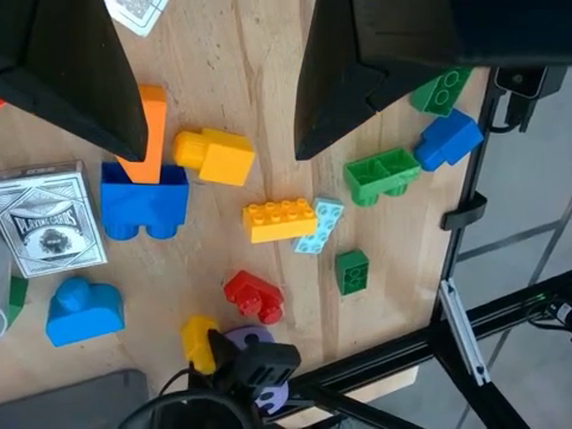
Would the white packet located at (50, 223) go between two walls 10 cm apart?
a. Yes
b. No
a.
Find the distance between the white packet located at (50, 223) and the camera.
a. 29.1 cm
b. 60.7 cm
a.
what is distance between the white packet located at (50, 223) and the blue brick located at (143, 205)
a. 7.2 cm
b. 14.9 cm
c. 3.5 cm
a.
